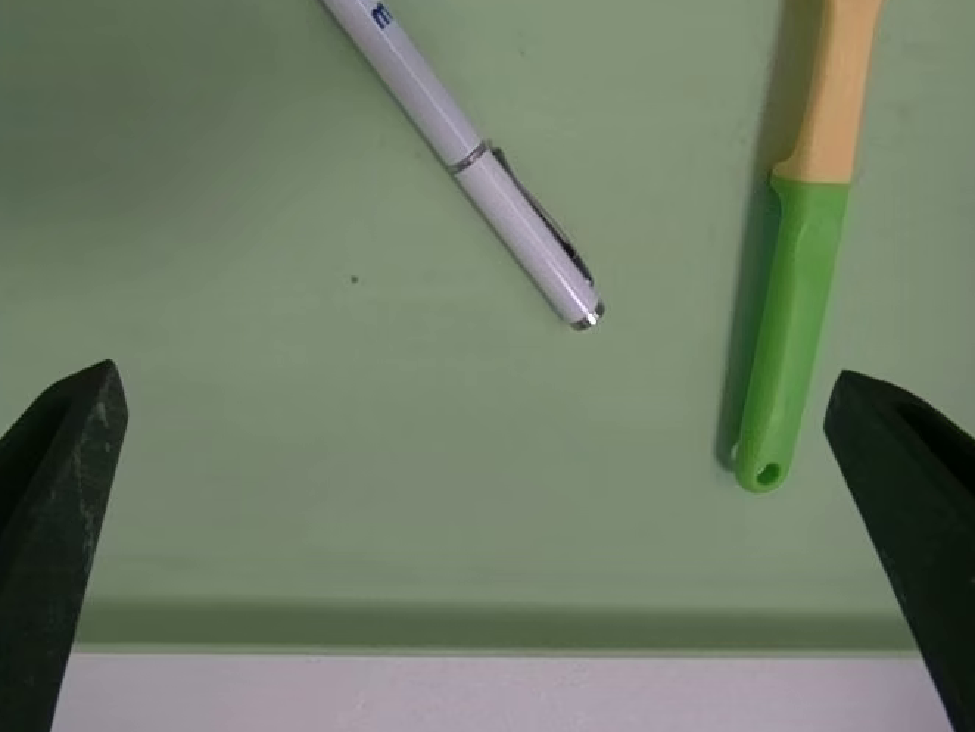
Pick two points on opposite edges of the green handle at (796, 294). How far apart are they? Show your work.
Real size ~ 7.6 cm
Edge pixels: (772, 490), (810, 183)
Size in pixels = sqrt((810 - 772)**2 + (490 - 183)**2) = 309 px
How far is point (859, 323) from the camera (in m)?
0.241
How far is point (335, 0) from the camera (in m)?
0.184
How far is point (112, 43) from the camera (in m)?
0.184
